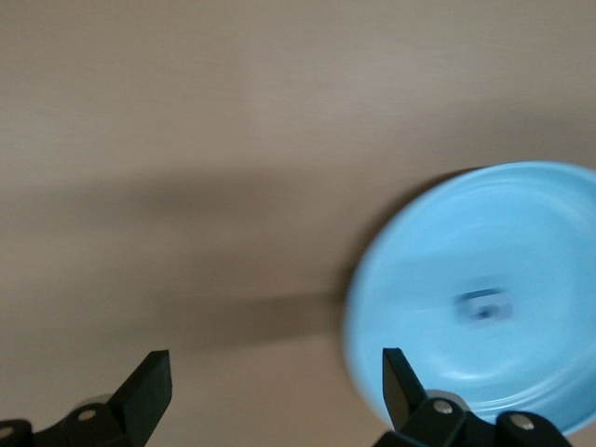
Compute the norm of the vector from the blue plate @ (x=521, y=243) to pixel (x=153, y=121). I need it in cm. Just the number. Answer: 24.5
distance from camera to the blue plate @ (x=521, y=243)? I need it in cm. Just the number. Answer: 23.5
the depth at pixel (x=179, y=235)? I need it in cm. Just the number. Answer: 22.9
How much distance separates the camera from pixel (x=154, y=156)? I need it in cm. Just the number. Answer: 21.8
Can you tell how far pixel (x=140, y=223) is from the camera? I need it in cm. Just the number. Answer: 22.7
